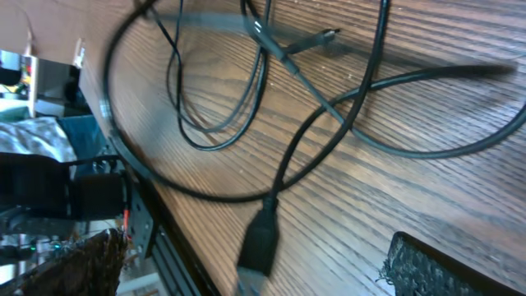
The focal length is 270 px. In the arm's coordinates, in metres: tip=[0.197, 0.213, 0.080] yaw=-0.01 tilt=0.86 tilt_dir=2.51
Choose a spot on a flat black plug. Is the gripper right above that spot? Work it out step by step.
Flat black plug: at (259, 238)
Where the gripper would land: (366, 207)
Offset right in the image ≈ -0.094 m
Offset up in the image ≈ -0.041 m
Image right, in the arm's axes = (cos(yaw), sin(yaw)) = (cos(-0.01), sin(-0.01)) = (1.000, -0.010)
Image up, in the arm's axes = (-sin(yaw), cos(yaw)) = (0.010, 1.000)
Move = offset right × image right + offset up × image up = -0.094 × (1.000, -0.010) + (-0.041) × (0.010, 1.000) = (-0.094, -0.040) m
Goal = tip + move = (0.197, 0.213) + (-0.094, -0.040) = (0.103, 0.173) m
Distance to move = √((-0.094)² + (-0.040)²) = 0.102 m
Lined up (within 0.02 m)? 0.102 ≥ 0.02, so no
